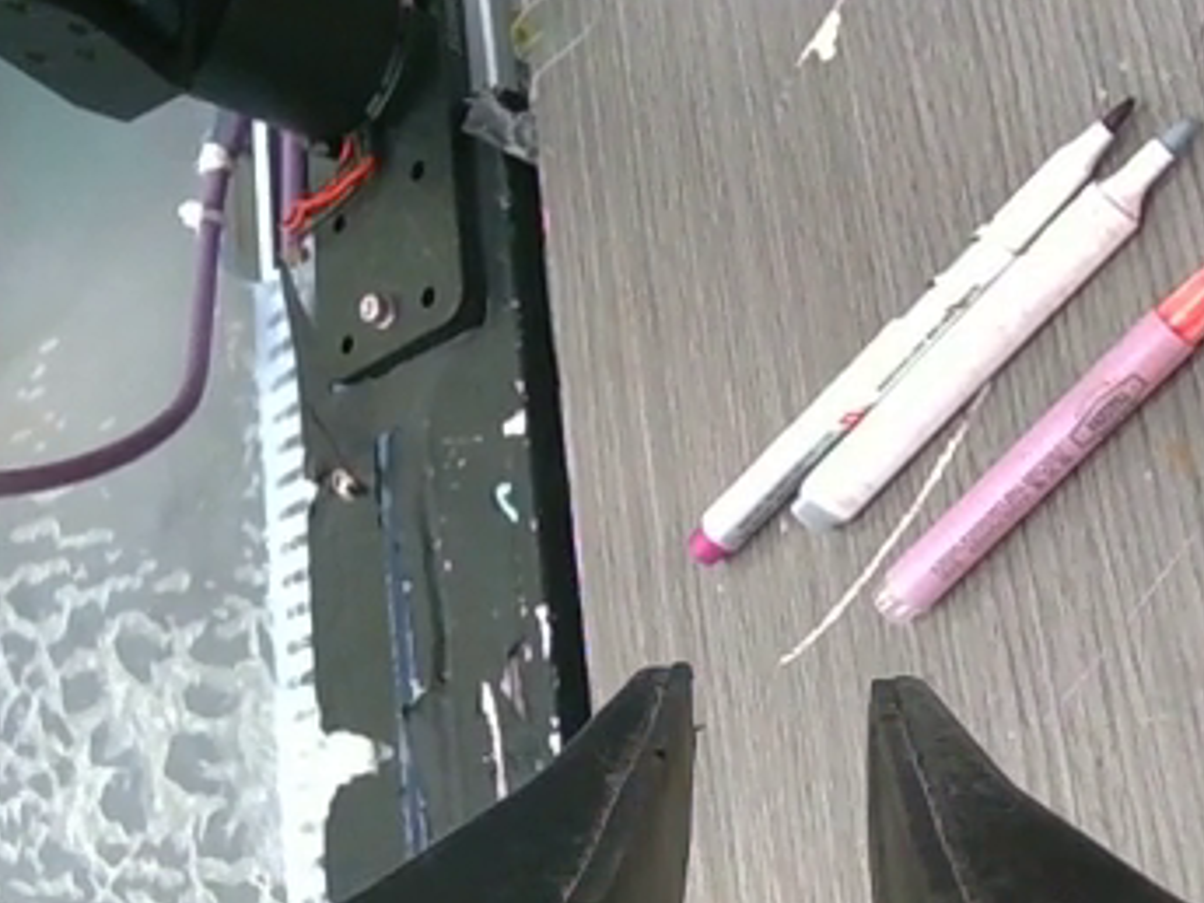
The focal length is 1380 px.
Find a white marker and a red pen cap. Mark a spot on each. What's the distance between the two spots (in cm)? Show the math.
White marker: pixel (1100, 222), depth ≈ 25.8 cm
Red pen cap: pixel (1202, 302), depth ≈ 24.4 cm
Offset in the image plane ≈ 2.3 cm
Depth offset = 25.8 − 24.4 = 1.4 cm
Distance = √(offset in the image plane² + depth offset²) = √(2.3² + 1.4²) = 2.7 cm
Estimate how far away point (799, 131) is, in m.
0.32
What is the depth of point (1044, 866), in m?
0.09
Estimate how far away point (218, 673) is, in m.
0.45
